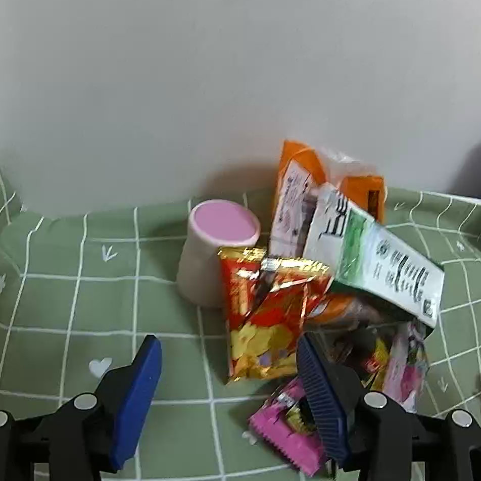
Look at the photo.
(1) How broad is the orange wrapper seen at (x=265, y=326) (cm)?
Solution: approx. 5.8 centimetres
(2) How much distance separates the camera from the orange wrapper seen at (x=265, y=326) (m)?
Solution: approx. 0.187 metres
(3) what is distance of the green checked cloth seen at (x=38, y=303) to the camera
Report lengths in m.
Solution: approx. 0.202 metres
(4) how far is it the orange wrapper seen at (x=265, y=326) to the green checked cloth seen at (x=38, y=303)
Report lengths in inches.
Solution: approx. 6.5 inches
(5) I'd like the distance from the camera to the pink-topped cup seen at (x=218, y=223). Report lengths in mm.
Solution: approx. 205 millimetres
